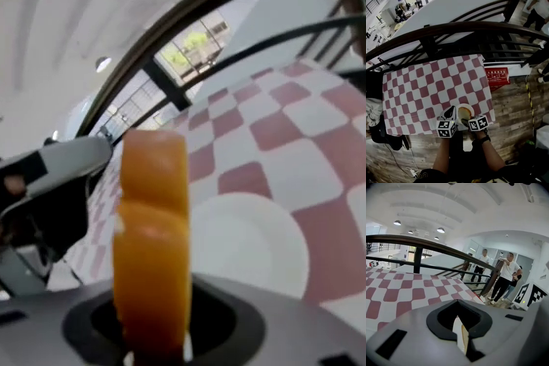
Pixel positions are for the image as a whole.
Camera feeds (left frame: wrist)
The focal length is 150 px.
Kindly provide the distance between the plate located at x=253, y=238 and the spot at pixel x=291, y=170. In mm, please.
Approximately 100 millimeters
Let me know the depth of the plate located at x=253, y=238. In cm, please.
Approximately 14.9 centimeters
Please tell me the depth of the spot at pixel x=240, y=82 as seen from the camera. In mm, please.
Approximately 384 millimeters
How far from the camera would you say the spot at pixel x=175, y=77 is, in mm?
Approximately 499 millimeters
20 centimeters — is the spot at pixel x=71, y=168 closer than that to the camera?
Yes
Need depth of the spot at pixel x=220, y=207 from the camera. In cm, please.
Approximately 19.5 centimeters
